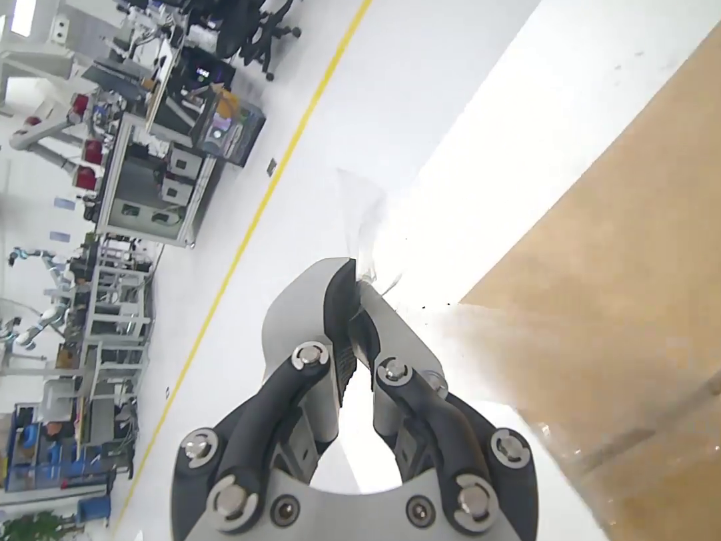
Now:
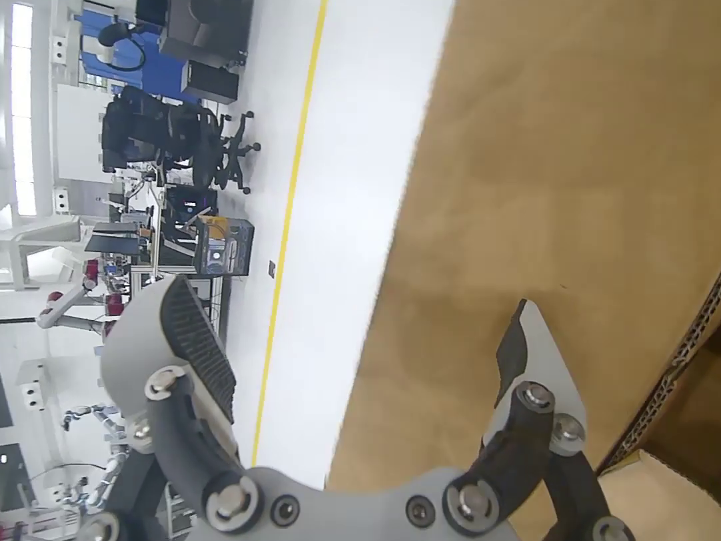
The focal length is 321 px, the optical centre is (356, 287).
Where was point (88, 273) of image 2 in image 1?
[75, 106]
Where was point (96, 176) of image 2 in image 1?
[105, 14]
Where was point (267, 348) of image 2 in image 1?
[241, 246]
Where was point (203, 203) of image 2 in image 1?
[217, 76]
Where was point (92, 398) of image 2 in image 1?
[42, 244]
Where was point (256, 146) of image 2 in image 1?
[296, 31]
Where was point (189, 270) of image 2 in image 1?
[184, 140]
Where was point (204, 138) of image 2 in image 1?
[243, 2]
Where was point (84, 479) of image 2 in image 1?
[16, 320]
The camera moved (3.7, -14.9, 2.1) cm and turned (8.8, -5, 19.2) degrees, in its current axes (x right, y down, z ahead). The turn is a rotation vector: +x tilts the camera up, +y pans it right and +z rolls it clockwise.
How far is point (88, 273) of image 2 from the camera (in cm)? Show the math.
In image 1: (75, 106)
Lens distortion: too large to triangulate
Estimated depth ≈ 289.6 cm
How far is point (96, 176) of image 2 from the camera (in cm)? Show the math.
In image 1: (105, 14)
Lens distortion: too large to triangulate
Estimated depth ≈ 492.1 cm
